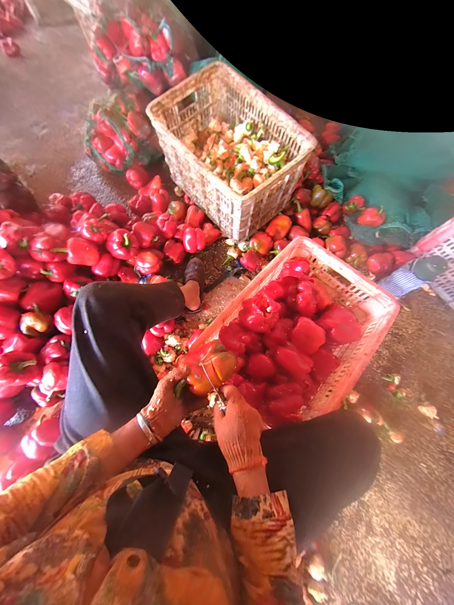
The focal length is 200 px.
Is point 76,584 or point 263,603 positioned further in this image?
point 263,603

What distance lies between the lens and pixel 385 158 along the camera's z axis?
976mm

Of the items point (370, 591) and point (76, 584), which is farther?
point (370, 591)

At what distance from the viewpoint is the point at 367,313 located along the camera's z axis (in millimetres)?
657

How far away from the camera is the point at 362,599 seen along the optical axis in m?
0.55

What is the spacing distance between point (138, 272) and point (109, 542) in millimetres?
718

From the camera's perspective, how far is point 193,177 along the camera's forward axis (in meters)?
0.77

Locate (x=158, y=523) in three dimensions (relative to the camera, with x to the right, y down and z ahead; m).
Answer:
(-0.083, 0.269, 0.243)

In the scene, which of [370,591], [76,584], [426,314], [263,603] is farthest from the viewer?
[426,314]

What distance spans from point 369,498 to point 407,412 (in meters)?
0.31

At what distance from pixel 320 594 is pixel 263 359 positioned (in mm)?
640

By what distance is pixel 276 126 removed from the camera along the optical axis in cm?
72.3

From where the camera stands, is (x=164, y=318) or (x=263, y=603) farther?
(x=164, y=318)

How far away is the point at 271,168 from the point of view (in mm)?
740

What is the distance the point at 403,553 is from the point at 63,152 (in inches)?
84.91

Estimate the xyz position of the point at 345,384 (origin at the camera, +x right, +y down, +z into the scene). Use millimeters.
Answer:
(289, 199, 488)

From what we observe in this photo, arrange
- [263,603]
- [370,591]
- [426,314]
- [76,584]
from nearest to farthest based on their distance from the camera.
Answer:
[76,584]
[263,603]
[370,591]
[426,314]

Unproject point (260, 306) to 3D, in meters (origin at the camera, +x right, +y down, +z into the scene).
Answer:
(0.098, 0.011, 0.591)

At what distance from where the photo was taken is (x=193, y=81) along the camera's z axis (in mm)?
736

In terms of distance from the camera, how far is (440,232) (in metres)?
0.76

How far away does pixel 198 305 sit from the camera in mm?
799

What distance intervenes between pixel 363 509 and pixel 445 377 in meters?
0.56

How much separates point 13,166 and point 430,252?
2015 mm
